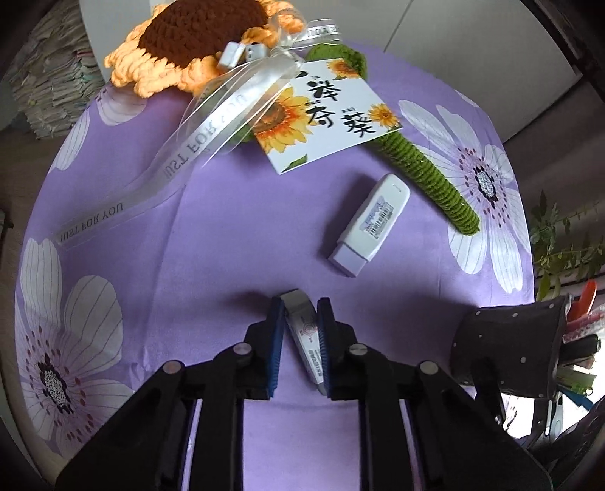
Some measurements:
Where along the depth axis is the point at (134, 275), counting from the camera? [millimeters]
116 mm.
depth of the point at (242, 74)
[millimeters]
103 mm.
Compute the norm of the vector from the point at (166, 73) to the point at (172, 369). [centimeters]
20.2 cm.
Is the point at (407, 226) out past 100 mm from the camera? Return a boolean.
True
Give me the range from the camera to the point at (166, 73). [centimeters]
12.1 cm.
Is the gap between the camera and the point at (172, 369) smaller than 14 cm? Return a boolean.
True
